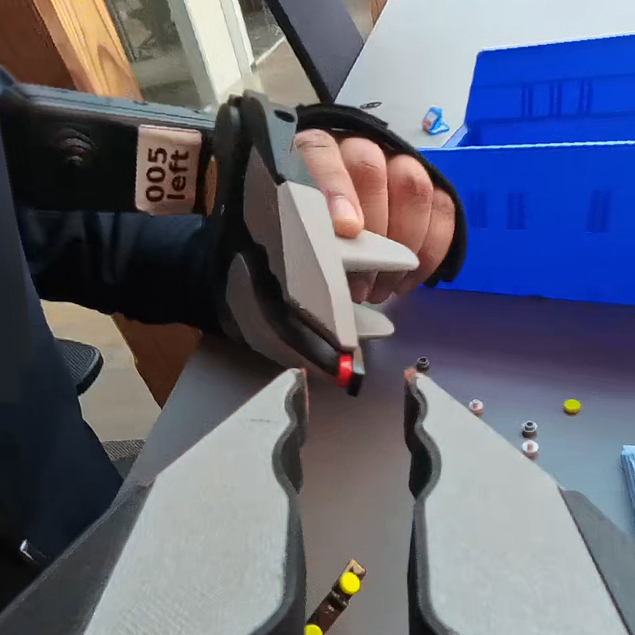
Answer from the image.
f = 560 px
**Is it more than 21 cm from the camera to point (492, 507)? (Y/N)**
N

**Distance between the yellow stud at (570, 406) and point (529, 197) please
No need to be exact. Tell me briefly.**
My estimate is 12 cm.

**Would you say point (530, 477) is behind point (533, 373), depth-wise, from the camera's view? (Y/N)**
N

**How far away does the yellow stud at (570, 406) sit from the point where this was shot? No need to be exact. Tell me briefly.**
Maybe 28 cm.

